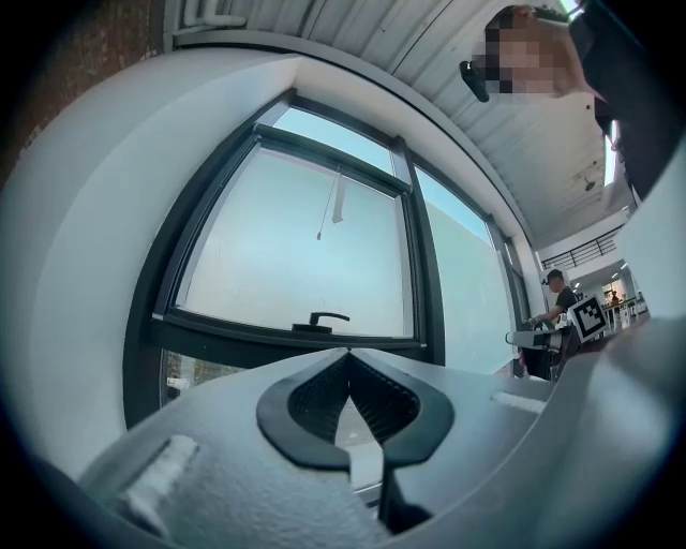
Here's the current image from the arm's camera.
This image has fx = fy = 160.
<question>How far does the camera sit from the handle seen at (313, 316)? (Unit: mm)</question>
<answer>roughly 451 mm</answer>
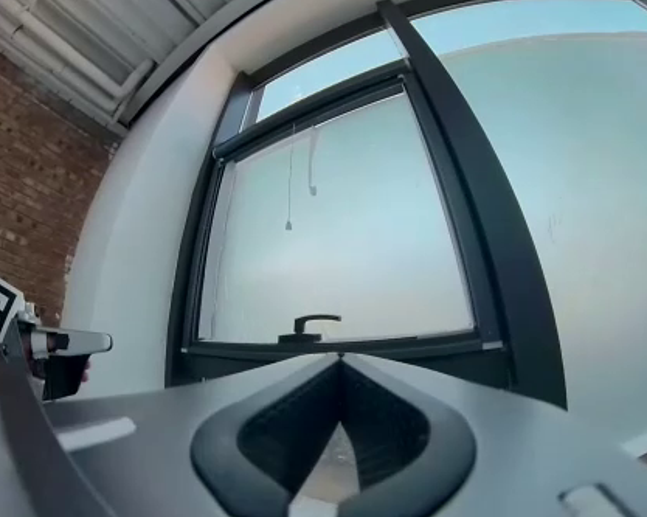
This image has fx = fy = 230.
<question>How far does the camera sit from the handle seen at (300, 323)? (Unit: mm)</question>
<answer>roughly 547 mm</answer>
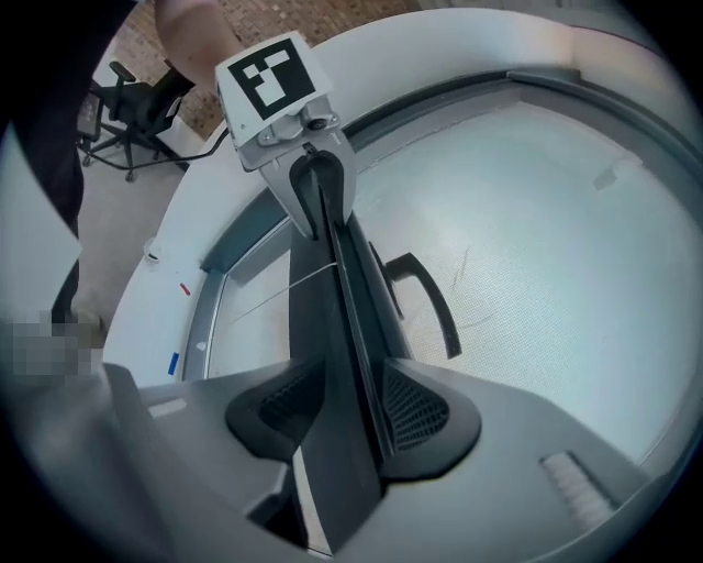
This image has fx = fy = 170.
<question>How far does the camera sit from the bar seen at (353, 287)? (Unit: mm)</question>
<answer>roughly 133 mm</answer>
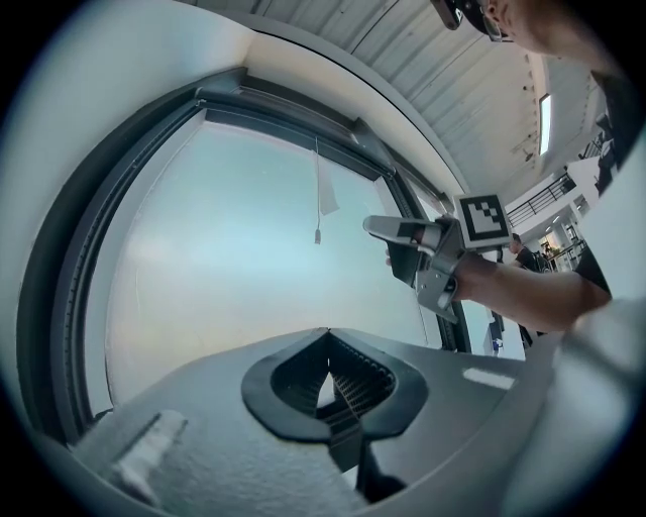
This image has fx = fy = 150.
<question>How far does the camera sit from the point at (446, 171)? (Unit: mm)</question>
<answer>roughly 1420 mm</answer>
